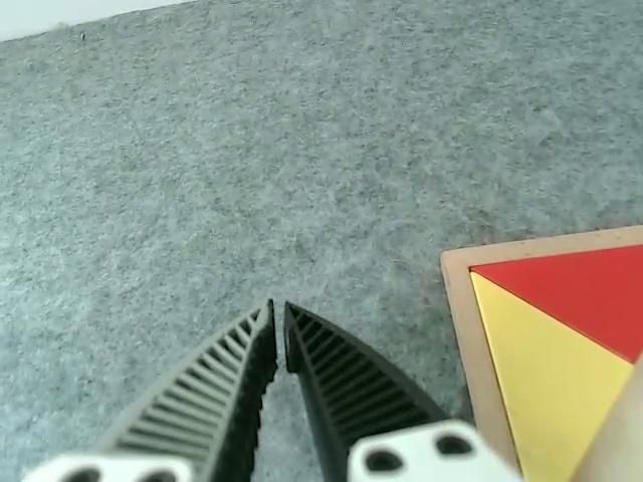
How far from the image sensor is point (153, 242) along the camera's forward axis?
9.83 inches

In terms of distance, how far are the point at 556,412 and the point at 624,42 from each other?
0.226 m

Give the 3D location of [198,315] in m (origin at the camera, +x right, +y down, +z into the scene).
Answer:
(-0.059, 0.035, 0.221)

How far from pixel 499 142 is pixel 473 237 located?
6.2cm

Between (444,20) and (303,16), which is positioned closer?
(444,20)

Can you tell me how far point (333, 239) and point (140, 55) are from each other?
0.229m

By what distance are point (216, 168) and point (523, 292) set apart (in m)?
0.180

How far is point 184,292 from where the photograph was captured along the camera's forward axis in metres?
0.230

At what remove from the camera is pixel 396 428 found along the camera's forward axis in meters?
0.082

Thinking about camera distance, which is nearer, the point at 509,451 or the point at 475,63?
the point at 509,451

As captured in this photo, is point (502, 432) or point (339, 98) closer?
point (502, 432)

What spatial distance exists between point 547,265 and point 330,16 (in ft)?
0.775

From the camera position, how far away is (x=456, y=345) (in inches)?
7.64

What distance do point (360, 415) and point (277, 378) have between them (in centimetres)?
11.9

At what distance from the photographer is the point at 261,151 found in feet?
0.891

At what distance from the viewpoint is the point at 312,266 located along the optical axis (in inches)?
8.86

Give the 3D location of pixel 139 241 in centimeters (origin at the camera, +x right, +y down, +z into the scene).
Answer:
(-10.0, -0.1, 25.2)

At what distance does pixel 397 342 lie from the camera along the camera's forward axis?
0.653 ft

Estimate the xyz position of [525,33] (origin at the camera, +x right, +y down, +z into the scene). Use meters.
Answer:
(0.128, -0.131, 0.284)

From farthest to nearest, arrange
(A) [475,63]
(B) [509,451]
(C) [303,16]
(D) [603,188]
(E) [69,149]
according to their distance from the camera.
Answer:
1. (C) [303,16]
2. (E) [69,149]
3. (A) [475,63]
4. (D) [603,188]
5. (B) [509,451]

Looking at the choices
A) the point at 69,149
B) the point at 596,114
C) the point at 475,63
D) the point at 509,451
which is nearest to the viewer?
the point at 509,451

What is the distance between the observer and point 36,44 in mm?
378

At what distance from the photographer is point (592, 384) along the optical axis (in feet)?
0.559
